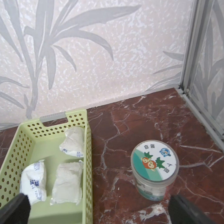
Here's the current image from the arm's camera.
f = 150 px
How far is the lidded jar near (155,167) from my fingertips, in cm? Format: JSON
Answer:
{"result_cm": 20.2}
